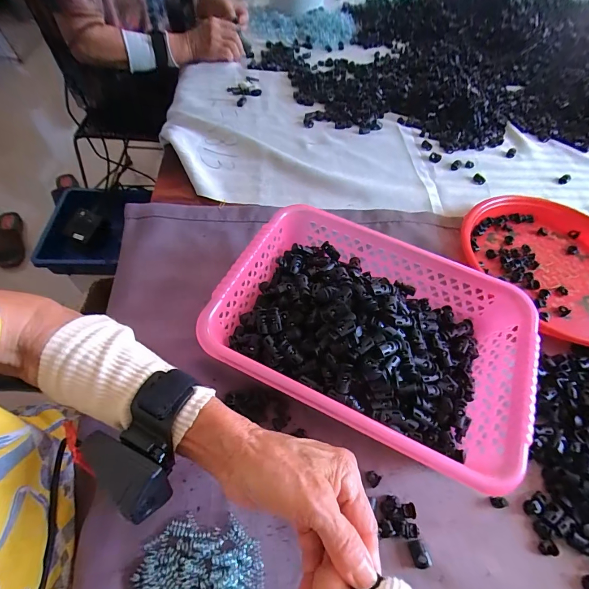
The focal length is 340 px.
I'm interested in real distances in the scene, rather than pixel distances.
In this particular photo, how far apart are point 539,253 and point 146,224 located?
0.573 metres

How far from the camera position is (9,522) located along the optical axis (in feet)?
0.790

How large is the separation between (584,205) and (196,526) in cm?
73.7

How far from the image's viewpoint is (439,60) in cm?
76.5

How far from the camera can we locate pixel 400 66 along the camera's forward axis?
30.91 inches

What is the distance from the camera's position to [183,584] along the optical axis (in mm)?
272

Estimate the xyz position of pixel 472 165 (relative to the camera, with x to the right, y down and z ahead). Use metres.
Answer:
(0.323, -0.235, 0.613)

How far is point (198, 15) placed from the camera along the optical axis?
866mm

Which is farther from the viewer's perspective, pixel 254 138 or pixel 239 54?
pixel 239 54

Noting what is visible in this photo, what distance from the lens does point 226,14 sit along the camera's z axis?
0.791 m

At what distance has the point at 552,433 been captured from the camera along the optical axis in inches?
13.82

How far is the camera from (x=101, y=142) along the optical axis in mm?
854

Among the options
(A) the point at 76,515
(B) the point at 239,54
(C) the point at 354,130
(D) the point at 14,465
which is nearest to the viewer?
(D) the point at 14,465

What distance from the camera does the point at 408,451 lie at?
277 mm

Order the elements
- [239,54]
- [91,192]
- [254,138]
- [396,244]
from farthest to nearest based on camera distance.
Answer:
[91,192]
[239,54]
[254,138]
[396,244]

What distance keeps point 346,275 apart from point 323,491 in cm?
21.8

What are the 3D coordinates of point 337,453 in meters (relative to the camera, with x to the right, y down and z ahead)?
(0.029, 0.108, 0.229)

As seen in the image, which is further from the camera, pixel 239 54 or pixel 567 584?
pixel 239 54

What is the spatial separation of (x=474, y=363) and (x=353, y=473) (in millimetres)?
236

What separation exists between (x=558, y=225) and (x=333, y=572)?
1.914ft

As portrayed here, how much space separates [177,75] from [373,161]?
0.475m

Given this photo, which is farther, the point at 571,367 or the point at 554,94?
the point at 554,94

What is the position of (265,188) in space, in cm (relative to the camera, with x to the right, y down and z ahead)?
(-4.7, -17.2, 54.7)
